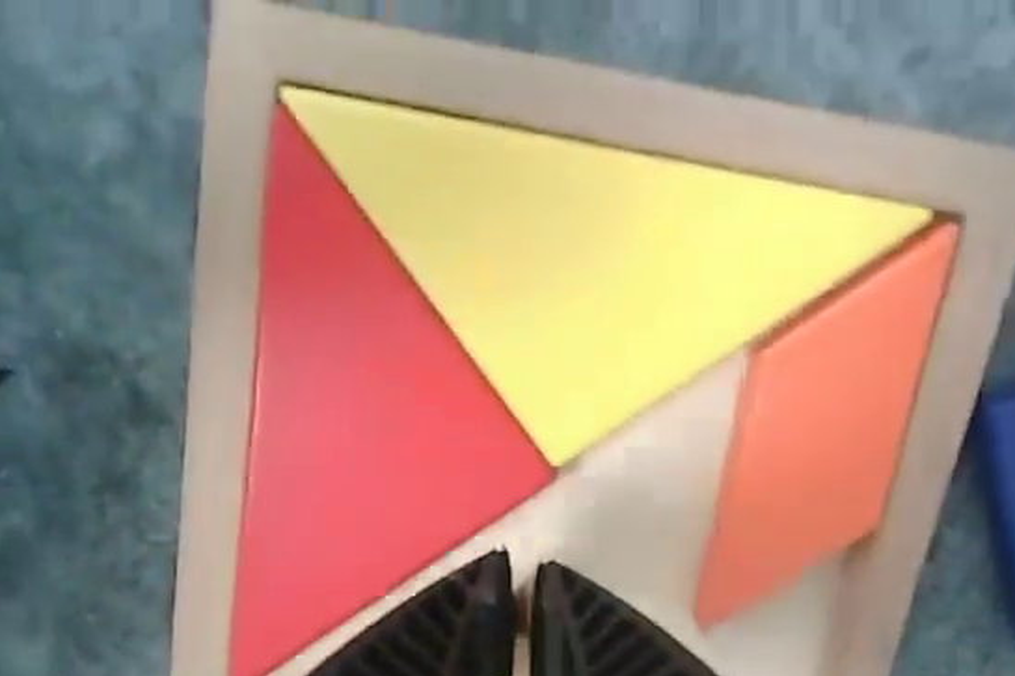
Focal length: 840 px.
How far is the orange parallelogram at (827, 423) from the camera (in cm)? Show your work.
Real size ≈ 2.7 cm
Edge pixels: (737, 399), (901, 444)
Size in pixels = √((901 - 737)² + (444 - 399)²) = 170 px
Distance from the camera = focal length · real size / size in pixels = 840 · 2.7 / 170 = 13.3 cm
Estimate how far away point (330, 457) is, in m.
0.135
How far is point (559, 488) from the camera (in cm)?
13.9
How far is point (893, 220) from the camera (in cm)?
12.6
